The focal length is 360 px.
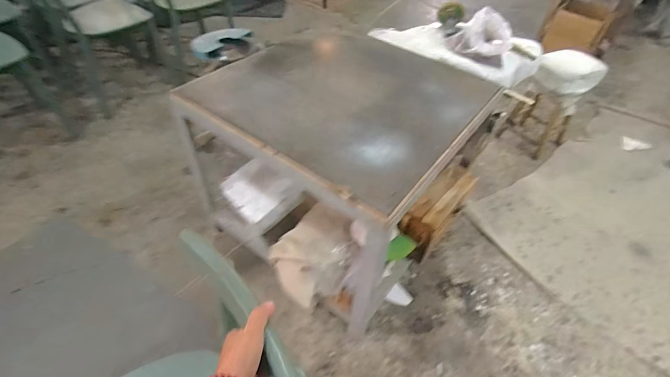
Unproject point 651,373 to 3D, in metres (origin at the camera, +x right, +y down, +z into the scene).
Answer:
(1.164, 0.679, 1.308)

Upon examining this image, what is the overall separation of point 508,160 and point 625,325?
105.6 centimetres

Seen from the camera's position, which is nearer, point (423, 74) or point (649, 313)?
point (423, 74)

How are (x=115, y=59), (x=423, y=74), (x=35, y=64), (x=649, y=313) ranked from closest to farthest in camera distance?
(x=423, y=74), (x=649, y=313), (x=35, y=64), (x=115, y=59)

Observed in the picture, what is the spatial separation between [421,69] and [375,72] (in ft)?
0.597

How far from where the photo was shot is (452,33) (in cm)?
151.4

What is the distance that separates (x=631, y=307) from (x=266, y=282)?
1510 mm

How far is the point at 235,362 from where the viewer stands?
1.441 ft

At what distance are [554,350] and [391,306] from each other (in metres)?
0.620

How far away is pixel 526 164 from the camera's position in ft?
7.070

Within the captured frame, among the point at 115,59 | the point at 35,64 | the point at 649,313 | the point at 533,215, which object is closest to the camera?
the point at 649,313

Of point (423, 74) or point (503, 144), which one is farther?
point (503, 144)

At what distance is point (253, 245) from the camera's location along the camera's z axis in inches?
57.67

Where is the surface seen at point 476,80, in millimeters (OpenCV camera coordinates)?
(513, -392, 1294)

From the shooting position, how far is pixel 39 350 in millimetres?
1145

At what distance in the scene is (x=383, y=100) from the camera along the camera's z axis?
3.758 feet

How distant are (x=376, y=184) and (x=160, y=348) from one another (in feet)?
3.058

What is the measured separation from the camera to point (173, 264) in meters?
1.469

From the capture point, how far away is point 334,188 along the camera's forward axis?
84.9 cm

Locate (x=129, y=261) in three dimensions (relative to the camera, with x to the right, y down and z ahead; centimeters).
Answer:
(-84.2, 30.0, 145.6)

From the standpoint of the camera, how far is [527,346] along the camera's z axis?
1334 mm

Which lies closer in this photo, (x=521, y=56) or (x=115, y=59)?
(x=521, y=56)

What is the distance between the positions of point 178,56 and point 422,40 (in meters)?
1.811
